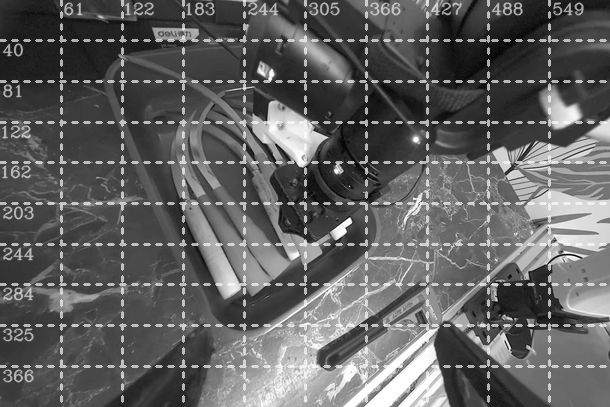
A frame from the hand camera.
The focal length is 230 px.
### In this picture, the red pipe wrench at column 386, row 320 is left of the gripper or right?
Horizontally, the red pipe wrench at column 386, row 320 is offset from the gripper to the right.

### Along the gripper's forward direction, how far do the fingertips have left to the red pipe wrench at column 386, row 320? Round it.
In the pointing direction, the distance still to close between the jaws and the red pipe wrench at column 386, row 320 is 0.18 m.

